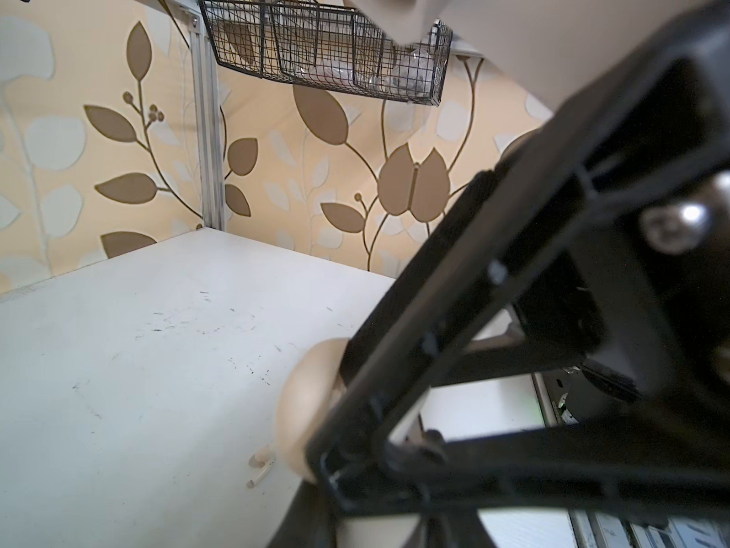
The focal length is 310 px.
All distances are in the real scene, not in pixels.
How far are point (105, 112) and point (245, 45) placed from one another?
261mm

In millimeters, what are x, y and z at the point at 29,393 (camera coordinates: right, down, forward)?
(-315, 105, 309)

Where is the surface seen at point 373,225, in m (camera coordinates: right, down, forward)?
(0.021, -0.101, 0.684)

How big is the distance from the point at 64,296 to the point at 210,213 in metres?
0.364

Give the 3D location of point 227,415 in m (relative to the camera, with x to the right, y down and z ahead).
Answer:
(-0.135, 0.131, 0.312)

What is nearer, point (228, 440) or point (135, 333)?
point (228, 440)

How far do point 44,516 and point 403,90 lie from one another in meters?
0.541

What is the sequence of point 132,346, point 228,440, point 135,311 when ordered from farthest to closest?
point 135,311 > point 132,346 > point 228,440

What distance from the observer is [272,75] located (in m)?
0.582

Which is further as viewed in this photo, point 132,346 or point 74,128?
point 74,128

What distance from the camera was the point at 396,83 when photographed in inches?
17.35

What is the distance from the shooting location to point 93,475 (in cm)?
25.2

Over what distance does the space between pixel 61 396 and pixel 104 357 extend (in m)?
0.053

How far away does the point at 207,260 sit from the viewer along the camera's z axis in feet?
1.937

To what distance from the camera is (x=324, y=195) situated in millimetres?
697

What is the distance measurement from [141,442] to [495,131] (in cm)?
63.8

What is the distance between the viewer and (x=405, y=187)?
63.4cm

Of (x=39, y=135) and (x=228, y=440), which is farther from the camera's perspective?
(x=39, y=135)

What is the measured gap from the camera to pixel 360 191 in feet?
2.192

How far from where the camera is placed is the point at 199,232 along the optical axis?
2.317 feet

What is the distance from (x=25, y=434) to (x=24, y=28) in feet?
1.545

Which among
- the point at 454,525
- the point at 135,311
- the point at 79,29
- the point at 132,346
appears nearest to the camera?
the point at 454,525

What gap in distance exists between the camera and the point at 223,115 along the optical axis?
0.707 metres
